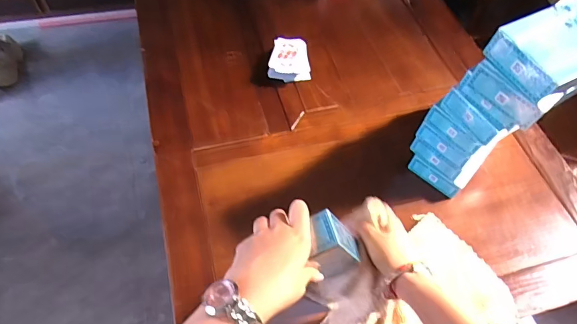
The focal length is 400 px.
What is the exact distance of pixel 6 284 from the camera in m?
1.27

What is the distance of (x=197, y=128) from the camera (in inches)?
29.66

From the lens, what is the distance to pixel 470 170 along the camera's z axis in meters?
0.75

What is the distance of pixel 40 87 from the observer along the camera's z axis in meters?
1.74

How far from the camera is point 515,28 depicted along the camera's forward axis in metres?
0.47

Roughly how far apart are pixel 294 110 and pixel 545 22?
0.43 metres

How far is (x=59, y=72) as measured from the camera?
6.262 feet

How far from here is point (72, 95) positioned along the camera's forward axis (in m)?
1.75

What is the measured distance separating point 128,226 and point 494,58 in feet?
3.99

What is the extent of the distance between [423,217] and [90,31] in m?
1.90

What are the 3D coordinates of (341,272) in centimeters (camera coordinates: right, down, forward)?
(6.1, 12.6, 46.0)

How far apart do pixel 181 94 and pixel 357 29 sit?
1.457 feet

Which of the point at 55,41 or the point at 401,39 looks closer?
the point at 401,39

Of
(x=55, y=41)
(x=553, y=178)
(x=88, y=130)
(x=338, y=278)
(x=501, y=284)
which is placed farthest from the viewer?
(x=55, y=41)

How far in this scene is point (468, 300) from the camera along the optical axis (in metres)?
0.61

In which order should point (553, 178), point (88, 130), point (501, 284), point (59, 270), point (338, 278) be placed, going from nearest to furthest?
point (338, 278) → point (501, 284) → point (553, 178) → point (59, 270) → point (88, 130)

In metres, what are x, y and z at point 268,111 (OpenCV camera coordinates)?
(-0.040, -0.100, 0.793)

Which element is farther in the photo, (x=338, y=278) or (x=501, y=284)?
(x=501, y=284)

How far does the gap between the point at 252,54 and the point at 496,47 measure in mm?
524

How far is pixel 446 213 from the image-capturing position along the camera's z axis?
2.314 ft

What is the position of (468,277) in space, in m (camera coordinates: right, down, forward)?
(0.281, 0.180, 0.626)

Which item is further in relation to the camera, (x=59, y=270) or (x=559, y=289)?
(x=59, y=270)

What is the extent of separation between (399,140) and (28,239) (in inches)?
49.83
